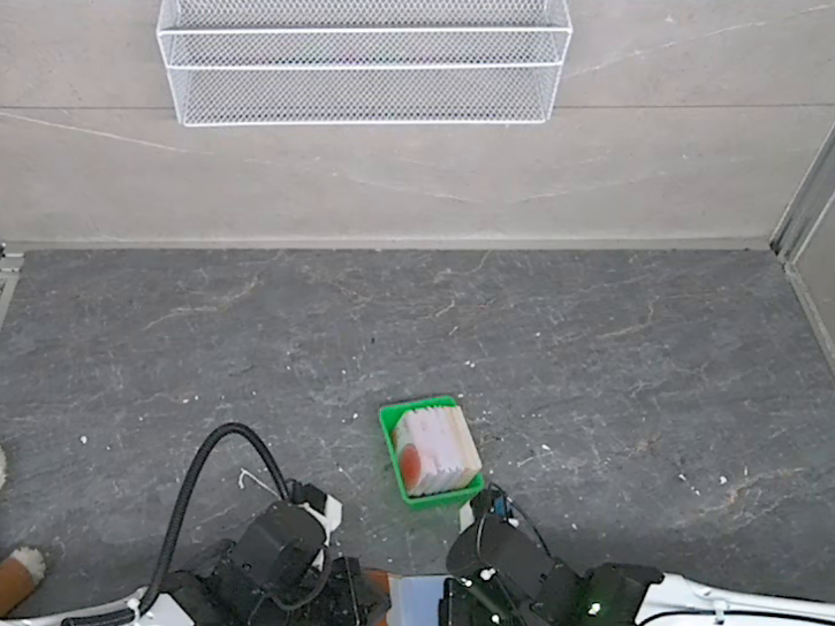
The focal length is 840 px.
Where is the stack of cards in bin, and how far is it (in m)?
(435, 449), 0.962 m
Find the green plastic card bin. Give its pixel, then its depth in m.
(391, 414), 1.001 m
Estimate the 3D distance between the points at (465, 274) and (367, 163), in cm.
21.1
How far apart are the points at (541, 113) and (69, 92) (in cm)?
58.9
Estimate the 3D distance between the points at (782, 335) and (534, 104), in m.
0.490
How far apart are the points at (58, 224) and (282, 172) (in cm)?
34.9
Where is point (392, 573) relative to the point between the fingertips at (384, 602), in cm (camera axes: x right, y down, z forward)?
1.1, -1.2, 5.7
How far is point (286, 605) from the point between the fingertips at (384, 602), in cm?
18.0
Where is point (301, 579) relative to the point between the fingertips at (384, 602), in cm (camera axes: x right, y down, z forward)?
-7.5, -7.2, -15.7
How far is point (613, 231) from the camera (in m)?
1.262
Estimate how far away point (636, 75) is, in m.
1.052
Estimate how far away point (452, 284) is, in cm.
119.2
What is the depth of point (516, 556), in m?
0.648
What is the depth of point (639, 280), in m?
1.198
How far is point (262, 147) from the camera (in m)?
1.145
